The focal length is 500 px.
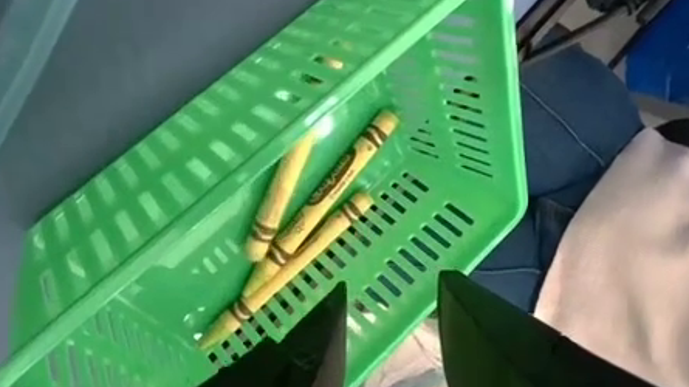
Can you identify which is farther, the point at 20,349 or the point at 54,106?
the point at 54,106

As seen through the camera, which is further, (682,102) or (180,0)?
(682,102)

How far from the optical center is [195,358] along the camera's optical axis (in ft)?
0.647

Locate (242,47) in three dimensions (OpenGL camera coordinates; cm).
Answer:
(-3.1, 4.4, -15.2)

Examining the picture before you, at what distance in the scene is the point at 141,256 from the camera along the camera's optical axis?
10.1cm

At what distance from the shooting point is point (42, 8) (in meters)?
0.068

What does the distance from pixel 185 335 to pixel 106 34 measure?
11.8 centimetres

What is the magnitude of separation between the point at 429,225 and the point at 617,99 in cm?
54.1

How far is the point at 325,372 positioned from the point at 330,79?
0.072 meters

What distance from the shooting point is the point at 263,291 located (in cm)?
19.9

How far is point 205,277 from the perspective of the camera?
0.620 ft

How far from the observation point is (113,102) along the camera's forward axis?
0.136 metres

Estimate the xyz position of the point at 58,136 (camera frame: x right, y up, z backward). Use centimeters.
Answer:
(-7.5, 1.5, -13.0)

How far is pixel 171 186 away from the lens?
0.390 feet

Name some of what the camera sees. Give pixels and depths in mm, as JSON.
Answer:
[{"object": "green tray", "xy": [455, 106], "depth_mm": 174}]

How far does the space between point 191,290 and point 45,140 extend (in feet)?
0.264

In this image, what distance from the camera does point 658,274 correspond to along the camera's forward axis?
58.6cm

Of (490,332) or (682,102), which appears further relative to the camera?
(682,102)
